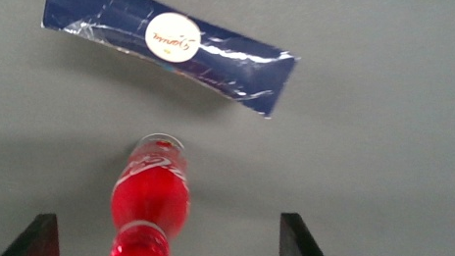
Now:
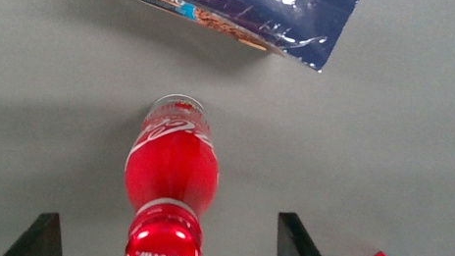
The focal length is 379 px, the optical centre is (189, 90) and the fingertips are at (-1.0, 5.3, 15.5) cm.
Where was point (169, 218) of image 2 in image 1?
[143, 236]
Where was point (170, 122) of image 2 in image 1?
[149, 159]
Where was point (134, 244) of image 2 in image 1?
out of view
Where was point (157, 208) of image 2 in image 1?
[134, 228]
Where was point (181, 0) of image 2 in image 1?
[157, 61]
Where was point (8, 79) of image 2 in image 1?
[11, 119]
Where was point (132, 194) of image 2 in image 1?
[116, 217]
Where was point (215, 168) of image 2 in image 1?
[186, 197]
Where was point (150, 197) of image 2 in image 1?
[130, 220]
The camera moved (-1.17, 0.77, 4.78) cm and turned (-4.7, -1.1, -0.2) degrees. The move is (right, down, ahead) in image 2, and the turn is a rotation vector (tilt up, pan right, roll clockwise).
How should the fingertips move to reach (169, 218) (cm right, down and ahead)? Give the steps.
In image 1: (143, 236)
Lens distortion: small
With the camera's turn undone = (143, 236) rotated by (4.7, 1.1, 0.2) degrees = (151, 201)
Shift in x = 151 - 169 = -18 px
Pixels from centre = 151 - 189 = -38 px
Depth = (focal length * move right - pixels from centre * move ahead) / shift = (379 * (-1.17) - (-38) * 4.78) / (-18) = (-443.43 - (-181.64)) / (-18) = -261.79 / (-18) = 14.5 cm
Right of the camera = (x - centre x) * depth / focal length = (169 - 189) * 14.5 / 379 = -0.8 cm
Down from the camera = (y - centre y) * depth / focal length = (218 - 90) * 14.5 / 379 = 4.9 cm
From the fingertips = (right, down, depth) - fingertips = (-0.8, 4.9, 14.5) - (-1.0, 5.3, 15.5) = (0.2, -0.4, -1.0) cm
Between the fingers? yes
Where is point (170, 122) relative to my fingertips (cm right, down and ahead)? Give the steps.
In image 1: (149, 159)
Lens distortion: small, but there's too little parallax to triangulate reliably
Depth ≈ 22.6 cm
Right of the camera = (x - centre x) * depth / focal length = (170 - 189) * 22.6 / 379 = -1.1 cm
Down from the camera = (y - centre y) * depth / focal length = (122 - 90) * 22.6 / 379 = 1.9 cm
From the fingertips = (right, down, depth) - fingertips = (-1.1, 1.9, 22.6) - (-1.0, 5.3, 15.5) = (-0.1, -3.4, 7.1) cm
Between the fingers? no
